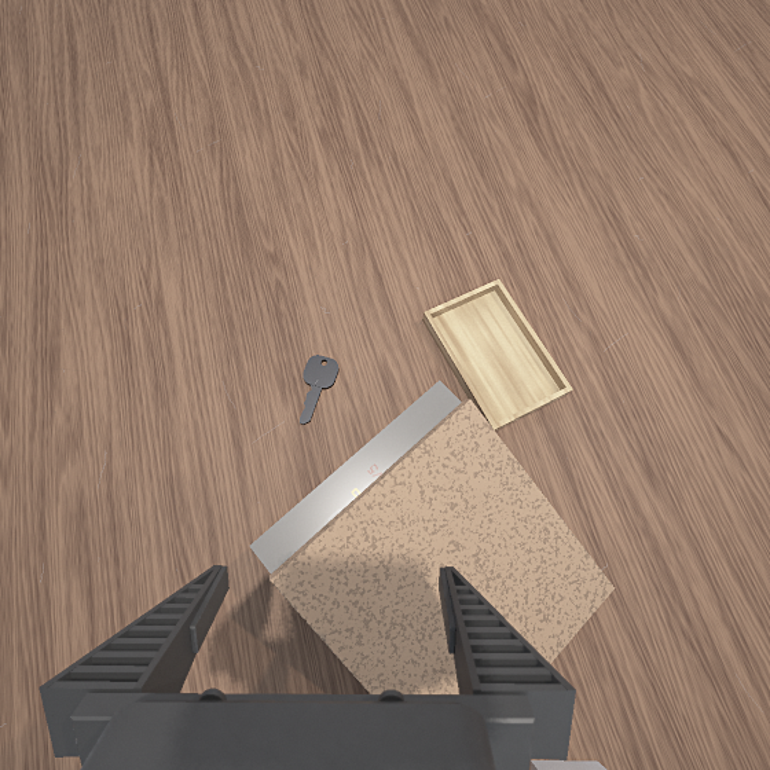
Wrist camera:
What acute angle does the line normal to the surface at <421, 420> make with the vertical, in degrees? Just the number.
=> 0
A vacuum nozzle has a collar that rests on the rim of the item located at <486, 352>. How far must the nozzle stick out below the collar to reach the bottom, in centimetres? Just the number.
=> 0.8
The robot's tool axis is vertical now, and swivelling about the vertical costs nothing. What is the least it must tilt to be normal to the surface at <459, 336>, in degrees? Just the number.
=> 0
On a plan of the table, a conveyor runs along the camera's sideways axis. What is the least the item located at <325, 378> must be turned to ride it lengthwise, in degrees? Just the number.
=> 73
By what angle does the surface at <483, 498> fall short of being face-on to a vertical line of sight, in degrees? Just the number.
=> 21
